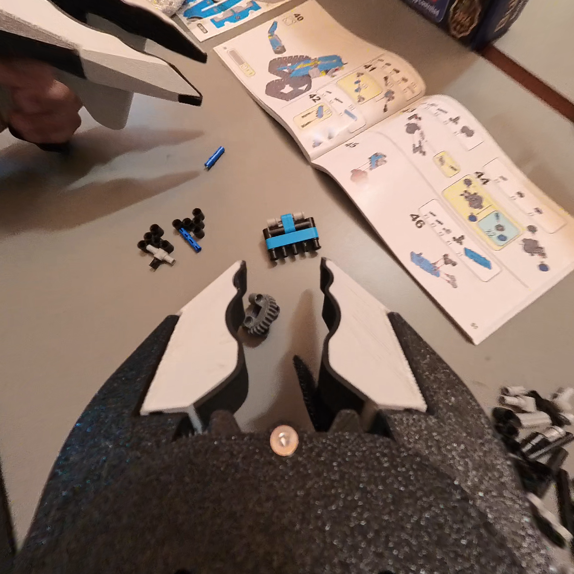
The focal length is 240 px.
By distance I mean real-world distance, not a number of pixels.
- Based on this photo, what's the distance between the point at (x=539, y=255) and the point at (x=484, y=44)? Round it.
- approximately 22 cm
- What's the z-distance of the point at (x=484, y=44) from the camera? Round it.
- approximately 24 cm
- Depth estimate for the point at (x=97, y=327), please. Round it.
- approximately 18 cm
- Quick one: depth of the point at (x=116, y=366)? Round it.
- approximately 17 cm
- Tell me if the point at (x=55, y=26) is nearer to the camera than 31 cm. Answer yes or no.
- yes
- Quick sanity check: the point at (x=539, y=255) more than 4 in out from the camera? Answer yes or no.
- yes
